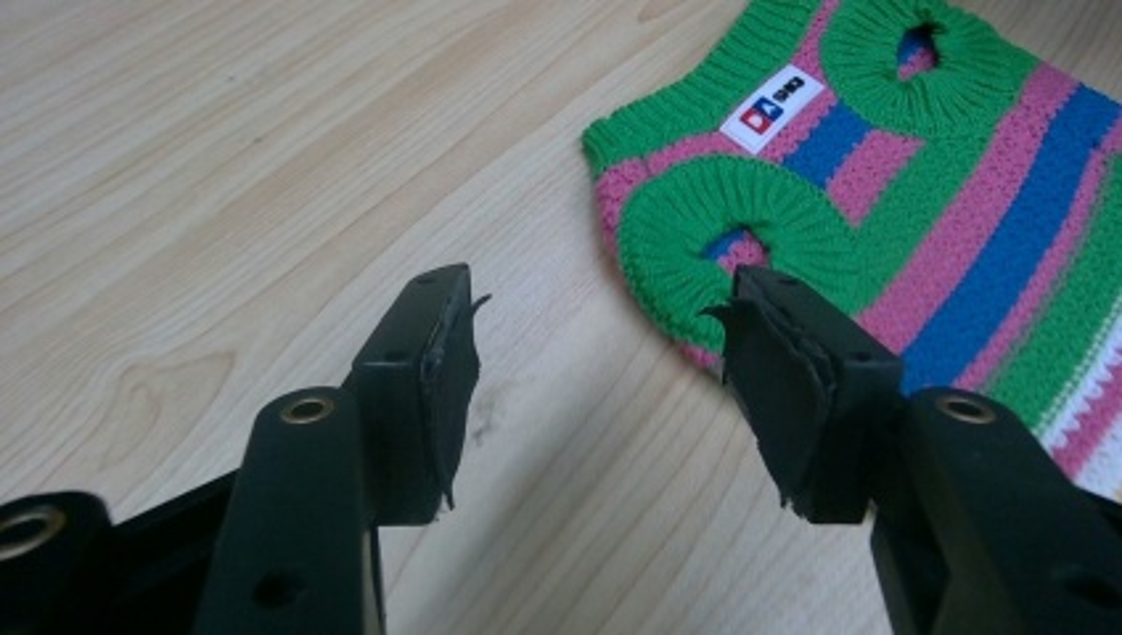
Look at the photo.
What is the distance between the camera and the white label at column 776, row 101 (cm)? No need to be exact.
Around 18 cm.
